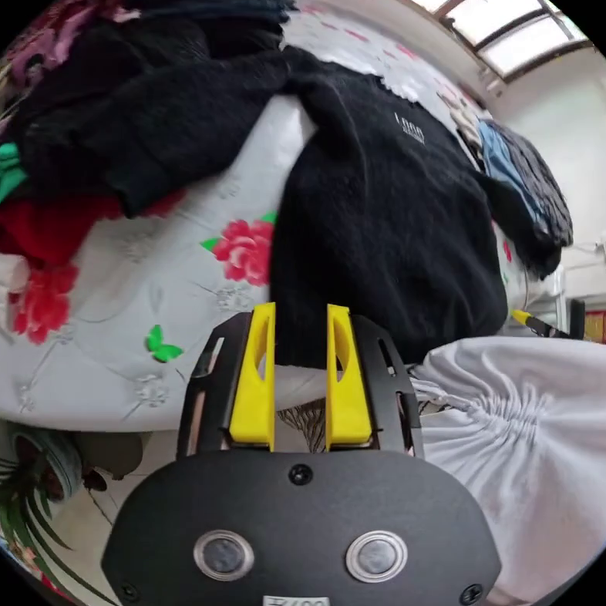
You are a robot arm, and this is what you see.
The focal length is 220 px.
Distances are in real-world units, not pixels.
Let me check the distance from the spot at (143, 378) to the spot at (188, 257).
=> 0.122m
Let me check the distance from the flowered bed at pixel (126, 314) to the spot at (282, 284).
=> 0.156m
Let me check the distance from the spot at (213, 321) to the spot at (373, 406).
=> 0.163m
